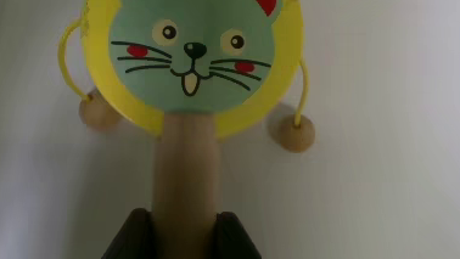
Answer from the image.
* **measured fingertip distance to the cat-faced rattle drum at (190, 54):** 4.0 cm
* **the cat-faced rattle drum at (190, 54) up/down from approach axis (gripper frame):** 3.8 cm up
